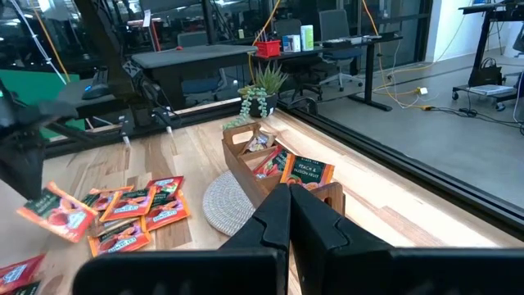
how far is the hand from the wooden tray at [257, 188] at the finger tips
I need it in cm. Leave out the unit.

23

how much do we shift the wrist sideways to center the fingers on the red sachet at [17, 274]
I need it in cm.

left 30

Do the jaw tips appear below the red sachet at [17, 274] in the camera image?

no

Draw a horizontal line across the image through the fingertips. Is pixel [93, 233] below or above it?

below

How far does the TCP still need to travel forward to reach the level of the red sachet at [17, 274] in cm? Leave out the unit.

14

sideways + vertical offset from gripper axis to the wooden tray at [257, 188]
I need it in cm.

left 2; down 11

